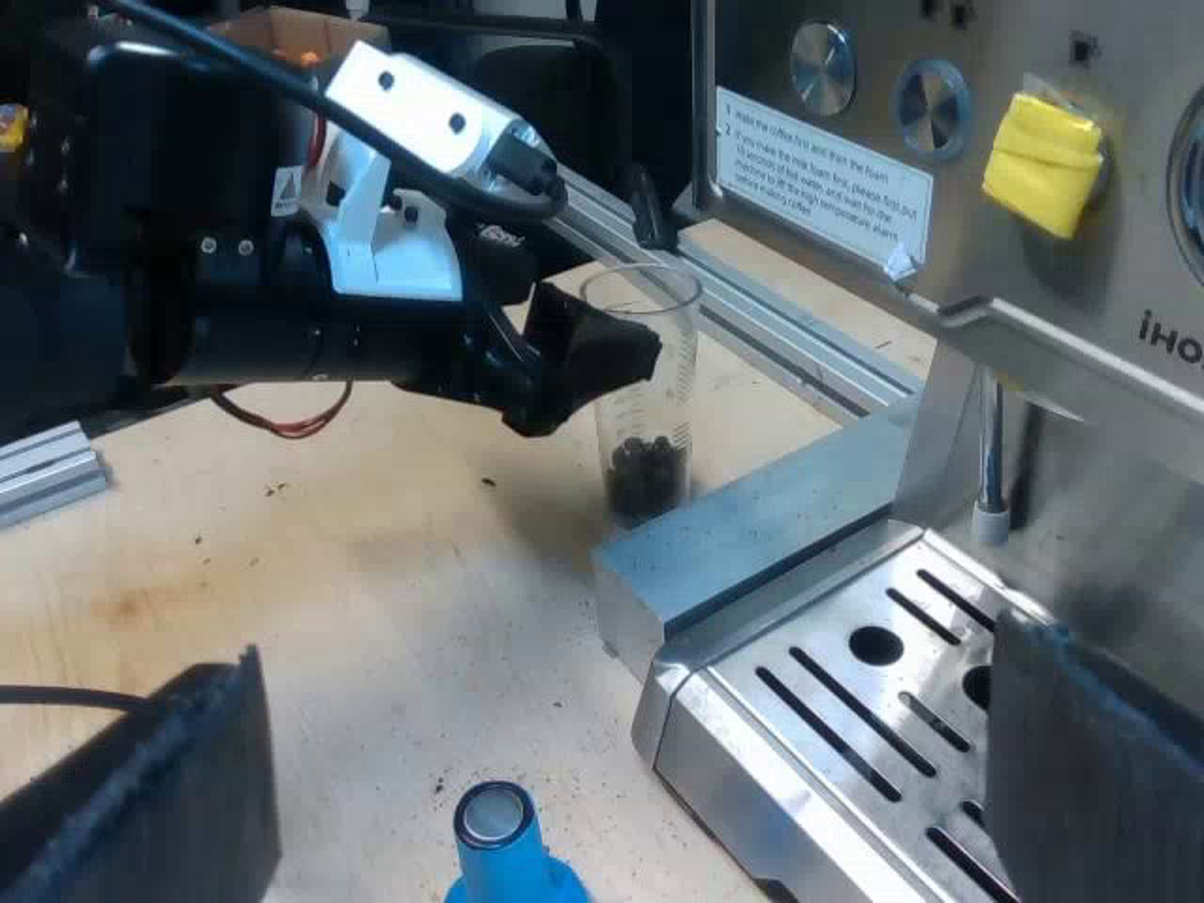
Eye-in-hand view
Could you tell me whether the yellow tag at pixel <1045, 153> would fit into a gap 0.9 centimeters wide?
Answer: no
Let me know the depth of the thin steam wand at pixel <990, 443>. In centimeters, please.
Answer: about 39.4 centimeters
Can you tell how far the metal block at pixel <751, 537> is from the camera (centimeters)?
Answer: about 45.9 centimeters
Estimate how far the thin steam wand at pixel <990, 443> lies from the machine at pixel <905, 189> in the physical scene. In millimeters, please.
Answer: about 175 millimeters
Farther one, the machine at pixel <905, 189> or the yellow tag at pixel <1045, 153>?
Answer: the machine
